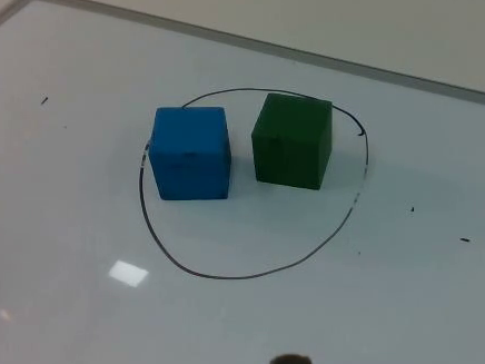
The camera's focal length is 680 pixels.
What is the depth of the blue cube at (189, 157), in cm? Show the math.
Physical size ≈ 6.6 cm
Edge pixels: (189, 108), (189, 199)
Size in the image = 199 - 108 = 91 px
Depth = focal length * physical size / size in the image = 680 * 6.6 / 91 = 49.3 cm
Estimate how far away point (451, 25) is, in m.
0.66
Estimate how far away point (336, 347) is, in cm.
42.1
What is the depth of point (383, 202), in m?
0.50
